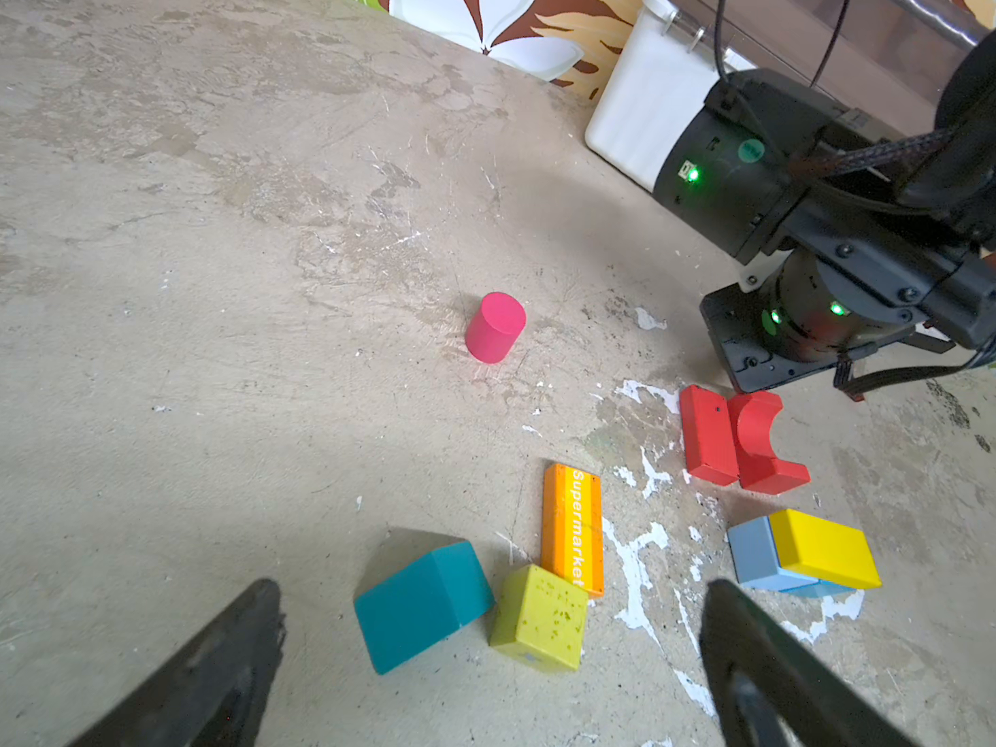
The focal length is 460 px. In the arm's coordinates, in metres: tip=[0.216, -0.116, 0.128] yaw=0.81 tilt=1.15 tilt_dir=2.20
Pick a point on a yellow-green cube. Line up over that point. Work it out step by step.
Yellow-green cube: at (538, 630)
Going straight down, the gripper lands at: (377, 667)
Offset right in the image ≈ 0.058 m
Offset up in the image ≈ 0.011 m
Image right, in the arm's axes = (cos(yaw), sin(yaw)) = (cos(0.81), sin(0.81)) = (0.689, 0.724)
Image up, in the arm's axes = (-sin(yaw), cos(yaw)) = (-0.724, 0.689)
Move = offset right × image right + offset up × image up = 0.058 × (0.689, 0.724) + 0.011 × (-0.724, 0.689) = (0.032, 0.050) m
New position = tip + move = (0.216, -0.116) + (0.032, 0.050) = (0.248, -0.066) m
Distance to move = √(0.032² + 0.050²) = 0.059 m
Lined up already (within 0.02 m)? 0.059 ≥ 0.02, so no
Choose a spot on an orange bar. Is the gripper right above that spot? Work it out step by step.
Orange bar: at (570, 539)
Going straight down, the gripper lands at: (377, 667)
Offset right in the image ≈ 0.086 m
Offset up in the image ≈ 0.050 m
Image right, in the arm's axes = (cos(yaw), sin(yaw)) = (cos(0.81), sin(0.81)) = (0.689, 0.724)
Image up, in the arm's axes = (-sin(yaw), cos(yaw)) = (-0.724, 0.689)
Move = offset right × image right + offset up × image up = 0.086 × (0.689, 0.724) + 0.050 × (-0.724, 0.689) = (0.023, 0.097) m
New position = tip + move = (0.216, -0.116) + (0.023, 0.097) = (0.239, -0.019) m
Distance to move = √(0.023² + 0.097²) = 0.100 m
Lined up (within 0.02 m)? 0.100 ≥ 0.02, so no
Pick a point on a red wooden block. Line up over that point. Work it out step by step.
Red wooden block: at (706, 417)
Going straight down, the gripper lands at: (377, 667)
Offset right in the image ≈ 0.203 m
Offset up in the image ≈ 0.136 m
Image right, in the arm's axes = (cos(yaw), sin(yaw)) = (cos(0.81), sin(0.81)) = (0.689, 0.724)
Image up, in the arm's axes = (-sin(yaw), cos(yaw)) = (-0.724, 0.689)
Move = offset right × image right + offset up × image up = 0.203 × (0.689, 0.724) + 0.136 × (-0.724, 0.689) = (0.041, 0.241) m
New position = tip + move = (0.216, -0.116) + (0.041, 0.241) = (0.257, 0.125) m
Distance to move = √(0.041² + 0.241²) = 0.244 m
Lined up already (within 0.02 m)? 0.244 ≥ 0.02, so no
